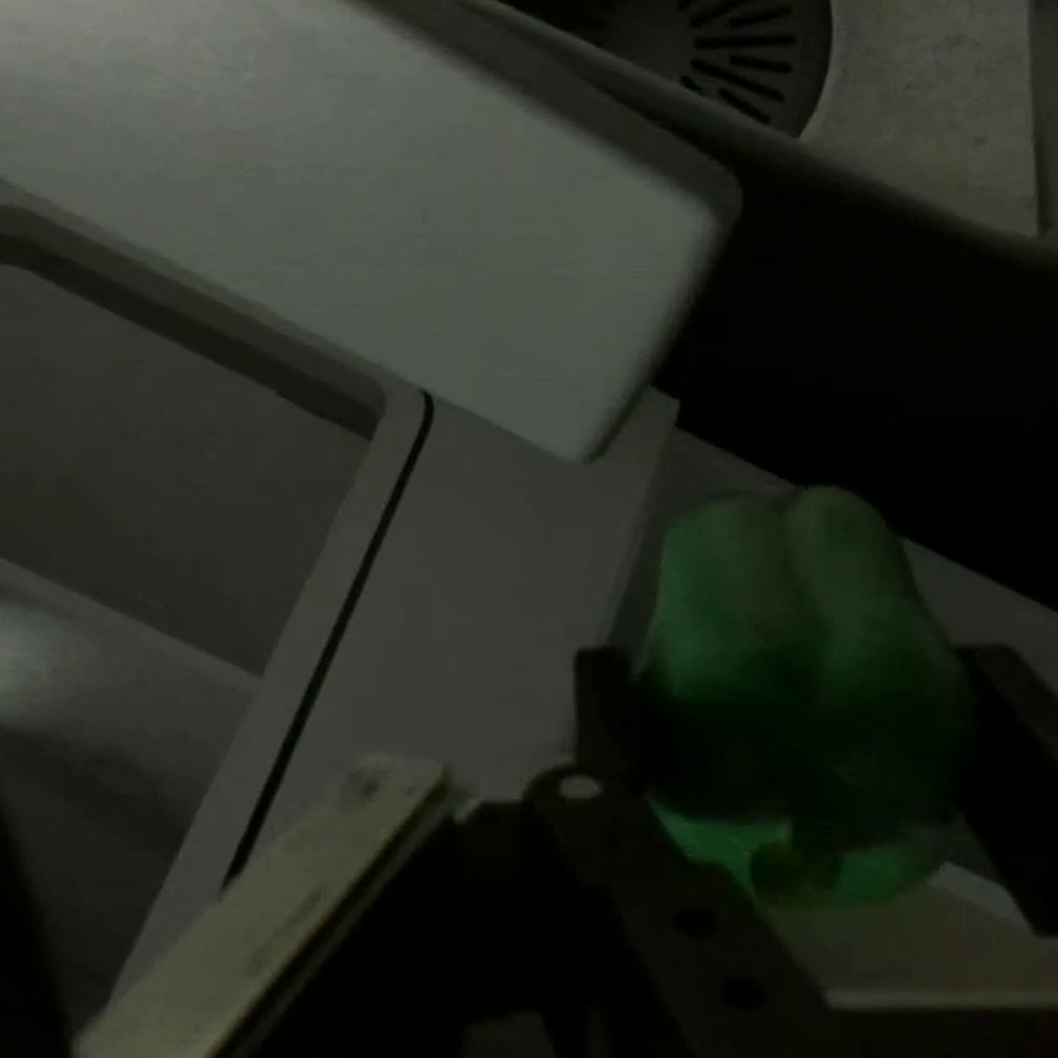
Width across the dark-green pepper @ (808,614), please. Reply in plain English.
Probably around 4.3cm.
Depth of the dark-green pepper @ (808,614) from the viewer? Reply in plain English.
Depth: 15.9cm.
